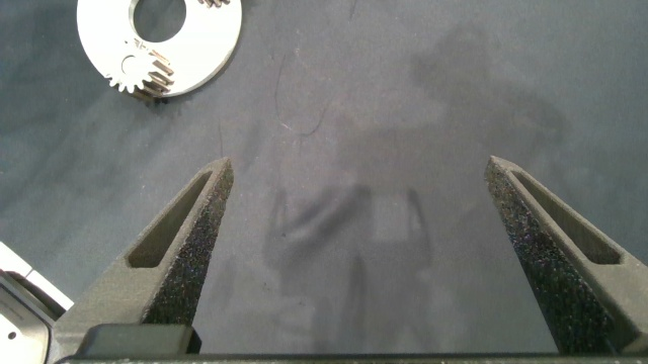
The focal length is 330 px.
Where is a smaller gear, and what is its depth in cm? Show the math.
Pixel: (143, 72)
Endpoints: (118, 59), (168, 88)
Size in the image = √((168 − 118)² + (88 − 59)²) = 58 px
True size ≈ 4.7 cm
Depth = focal length × true size ÷ size in the image = 330 × 4.7 ÷ 58 = 26.7 cm
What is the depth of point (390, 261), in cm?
26.4
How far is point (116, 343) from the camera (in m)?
0.061
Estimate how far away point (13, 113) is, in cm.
28.6
